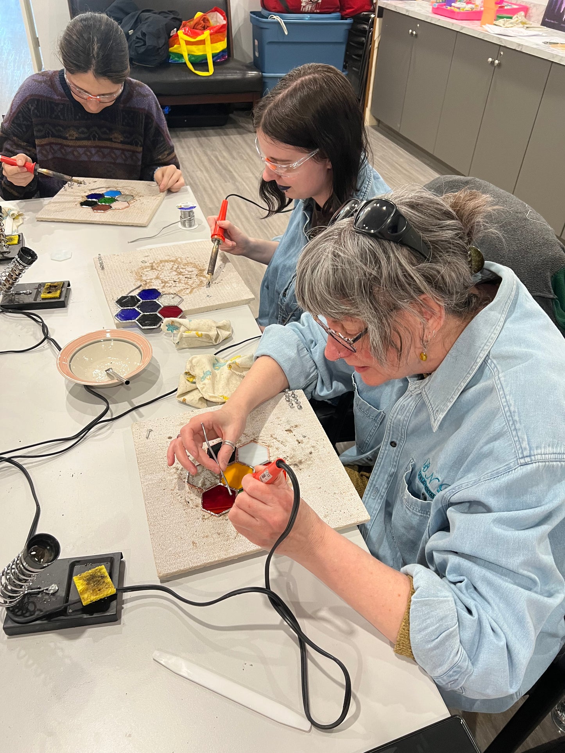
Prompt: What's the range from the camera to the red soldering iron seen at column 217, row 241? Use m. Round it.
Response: 1.46 m.

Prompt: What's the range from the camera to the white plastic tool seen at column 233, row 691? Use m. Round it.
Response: 0.79 m.

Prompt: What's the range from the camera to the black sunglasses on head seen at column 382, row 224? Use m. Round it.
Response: 0.81 m.

